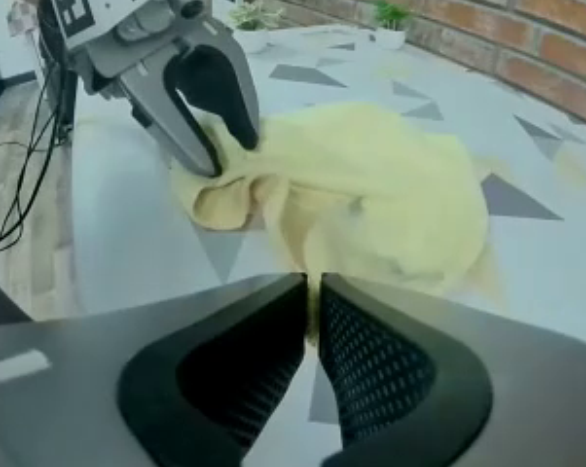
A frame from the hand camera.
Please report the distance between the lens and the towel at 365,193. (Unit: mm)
~217 millimetres
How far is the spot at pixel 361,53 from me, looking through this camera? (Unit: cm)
~45.2 centimetres
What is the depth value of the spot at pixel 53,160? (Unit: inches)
~50.1 inches
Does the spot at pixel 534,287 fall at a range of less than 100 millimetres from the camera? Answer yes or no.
No
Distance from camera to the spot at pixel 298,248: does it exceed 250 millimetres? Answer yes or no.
No
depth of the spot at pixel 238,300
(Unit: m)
~0.096 metres
